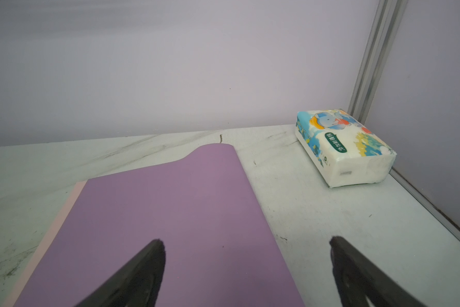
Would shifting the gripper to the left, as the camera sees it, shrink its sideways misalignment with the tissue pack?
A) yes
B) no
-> B
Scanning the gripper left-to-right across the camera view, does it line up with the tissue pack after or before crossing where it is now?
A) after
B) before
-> A
